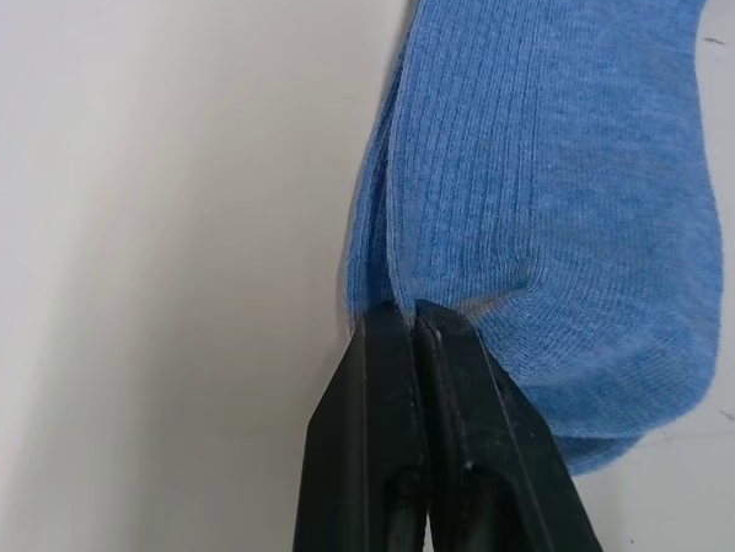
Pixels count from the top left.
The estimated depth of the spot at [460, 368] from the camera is 6.9 centimeters.
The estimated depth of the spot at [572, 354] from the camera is 9.5 centimeters.
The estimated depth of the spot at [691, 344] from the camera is 10.0 centimeters.
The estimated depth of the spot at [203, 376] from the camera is 11.0 centimeters.
